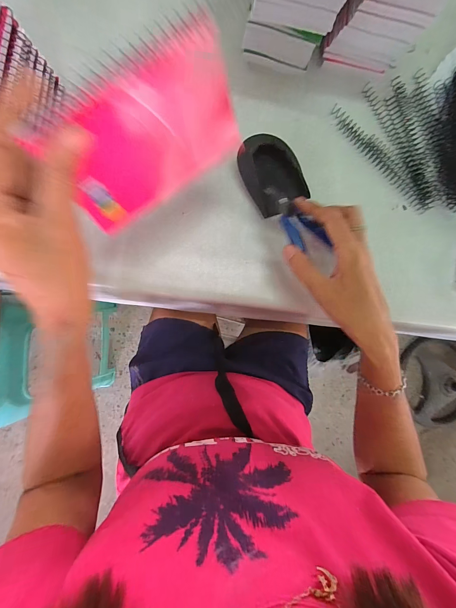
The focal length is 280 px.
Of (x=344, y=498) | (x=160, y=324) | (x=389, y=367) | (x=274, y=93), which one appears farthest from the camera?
(x=160, y=324)

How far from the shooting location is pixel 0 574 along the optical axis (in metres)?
0.185

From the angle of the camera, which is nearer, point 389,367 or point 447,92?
point 389,367

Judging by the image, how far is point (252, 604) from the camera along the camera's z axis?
0.157 meters

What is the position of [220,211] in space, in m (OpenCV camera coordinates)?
(-0.008, -0.110, 0.332)

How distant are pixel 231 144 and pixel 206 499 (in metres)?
0.285

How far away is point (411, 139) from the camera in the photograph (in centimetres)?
35.1

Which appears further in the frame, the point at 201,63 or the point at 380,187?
the point at 380,187

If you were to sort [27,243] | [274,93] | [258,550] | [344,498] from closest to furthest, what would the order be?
1. [27,243]
2. [258,550]
3. [344,498]
4. [274,93]

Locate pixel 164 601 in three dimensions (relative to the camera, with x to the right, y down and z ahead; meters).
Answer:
(-0.036, 0.169, 0.159)

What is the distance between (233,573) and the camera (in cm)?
17.6

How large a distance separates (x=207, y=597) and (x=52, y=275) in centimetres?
21.6

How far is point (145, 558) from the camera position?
18.5 centimetres

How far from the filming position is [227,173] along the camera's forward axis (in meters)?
0.330

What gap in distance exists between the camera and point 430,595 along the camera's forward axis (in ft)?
0.559

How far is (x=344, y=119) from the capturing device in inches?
13.63

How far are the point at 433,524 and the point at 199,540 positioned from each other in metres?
0.192

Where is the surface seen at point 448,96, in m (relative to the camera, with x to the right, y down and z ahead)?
(0.277, -0.260, 0.351)

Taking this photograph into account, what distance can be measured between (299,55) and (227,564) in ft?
1.617

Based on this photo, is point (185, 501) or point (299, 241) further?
point (299, 241)

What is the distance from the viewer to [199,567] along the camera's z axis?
0.591ft

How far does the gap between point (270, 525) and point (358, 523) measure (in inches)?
2.73

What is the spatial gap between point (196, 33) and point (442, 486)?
5.408ft
